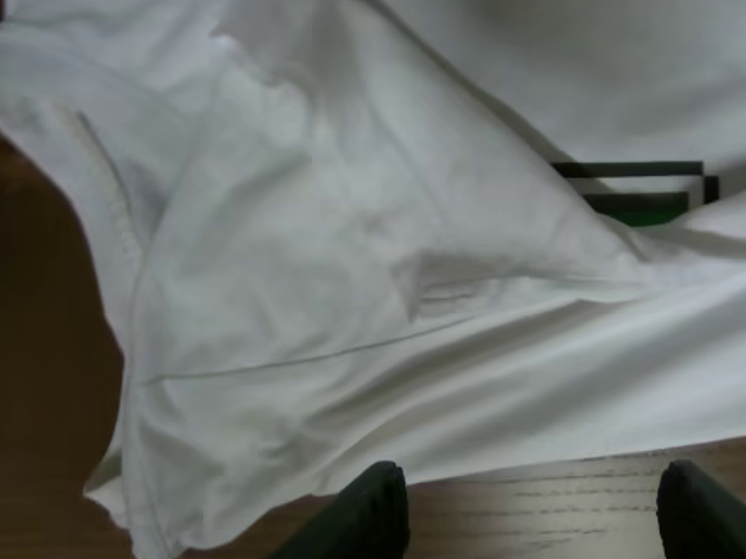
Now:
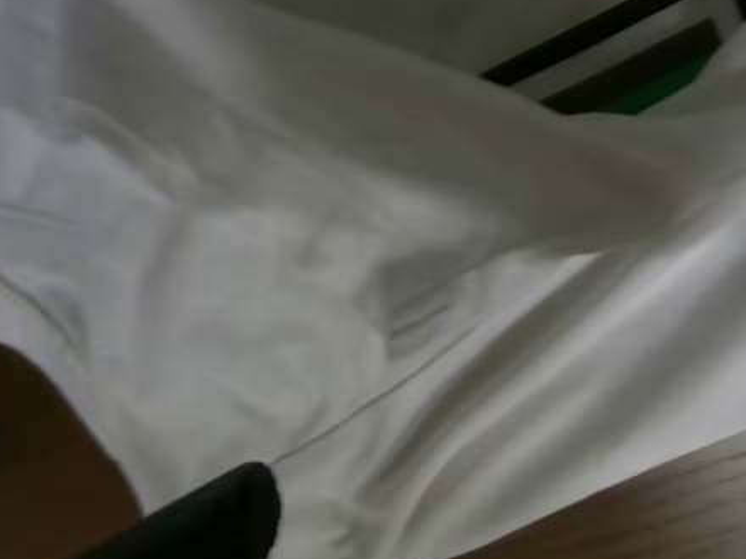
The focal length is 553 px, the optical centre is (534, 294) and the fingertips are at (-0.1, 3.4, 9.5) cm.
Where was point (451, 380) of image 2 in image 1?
[437, 350]
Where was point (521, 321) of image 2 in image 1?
[510, 325]
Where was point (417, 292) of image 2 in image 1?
[451, 278]
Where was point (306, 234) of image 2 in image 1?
[380, 210]
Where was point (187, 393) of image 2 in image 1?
[219, 288]
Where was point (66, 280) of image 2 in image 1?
[167, 165]
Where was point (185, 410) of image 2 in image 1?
[211, 301]
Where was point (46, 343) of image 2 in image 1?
[108, 202]
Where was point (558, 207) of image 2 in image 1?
[570, 261]
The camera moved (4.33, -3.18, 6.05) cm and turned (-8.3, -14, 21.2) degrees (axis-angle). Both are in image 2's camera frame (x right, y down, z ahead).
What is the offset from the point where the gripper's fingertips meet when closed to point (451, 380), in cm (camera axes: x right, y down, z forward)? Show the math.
Match in image 1: (437, 350)
Lens distortion: small
Corrected for the turn = (437, 350) rotated by (8.3, 14, -21.2) degrees = (582, 277)
Disparity in x = 582 - 451 = 131 px
Pixels from centre = 582 - 534 = 48 px
Depth = (focal length * move right - pixels from centre * move ahead) / disparity = (553 * 4.33 - 48 * 6.05) / 131 = (2394.49 - 290.4) / 131 = 2104.09 / 131 = 16.1 cm
Right of the camera = (x - centre x) * depth / focal length = (451 - 534) * 16.1 / 553 = -2.4 cm
Down from the camera = (y - centre y) * depth / focal length = (380 - 294) * 16.1 / 553 = 2.5 cm
From the fingertips = (right, down, depth) - fingertips = (-2.4, 2.5, 16.1) - (-0.1, 3.4, 9.5) = (-2.3, -0.9, 6.6) cm
Between the fingers? no
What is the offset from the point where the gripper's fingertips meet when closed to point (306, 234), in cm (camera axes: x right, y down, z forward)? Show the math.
Match in image 1: (380, 210)
Lens distortion: small
Corrected for the turn = (380, 210) rotated by (8.3, 14, -21.2) degrees = (480, 169)
Disparity in x = 480 - 306 = 174 px
Pixels from centre = 480 - 534 = -54 px
Depth = (focal length * move right - pixels from centre * move ahead) / disparity = (553 * 4.33 - (-54) * 6.05) / 174 = (2394.49 - (-326.7)) / 174 = 2721.19 / 174 = 15.6 cm
Right of the camera = (x - centre x) * depth / focal length = (306 - 534) * 15.6 / 553 = -6.4 cm
Down from the camera = (y - centre y) * depth / focal length = (234 - 294) * 15.6 / 553 = -1.7 cm
From the fingertips = (right, down, depth) - fingertips = (-6.4, -1.7, 15.6) - (-0.1, 3.4, 9.5) = (-6.3, -5.1, 6.1) cm
Between the fingers? no
